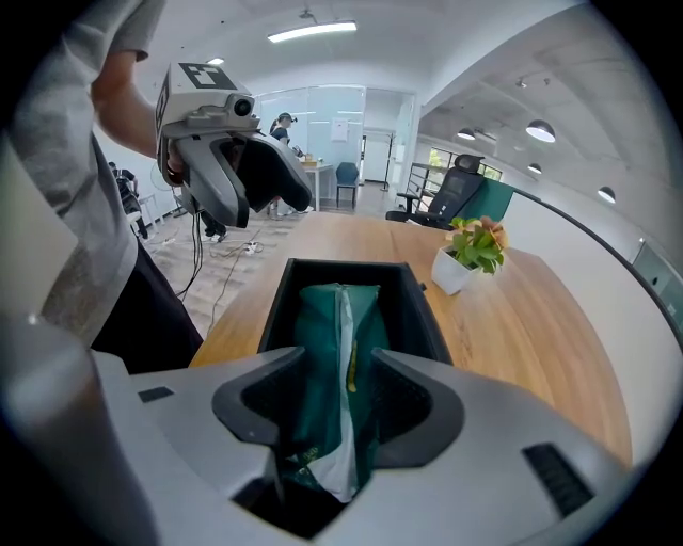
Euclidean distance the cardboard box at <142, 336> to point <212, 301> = Not found.
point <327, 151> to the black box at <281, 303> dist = 12 feet.
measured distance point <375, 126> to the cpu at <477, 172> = Cpu not found.
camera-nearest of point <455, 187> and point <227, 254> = Point <455, 187>.
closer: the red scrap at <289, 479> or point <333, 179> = Not in this picture.
